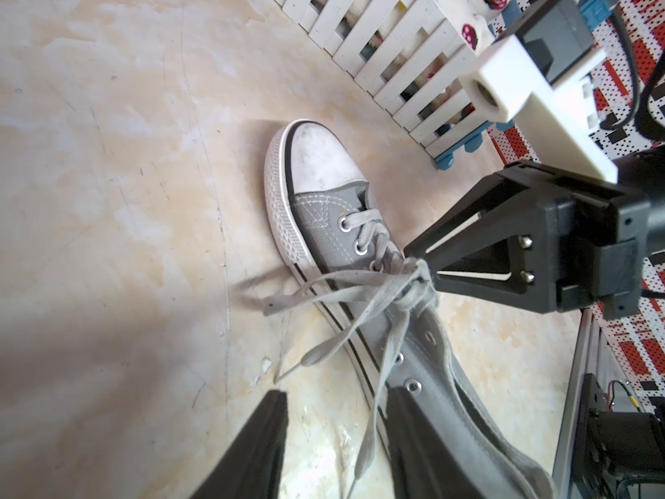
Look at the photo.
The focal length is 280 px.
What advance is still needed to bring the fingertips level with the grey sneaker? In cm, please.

About 6.4 cm

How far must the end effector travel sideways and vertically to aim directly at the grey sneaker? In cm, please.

2.0 cm right, 0.0 cm up

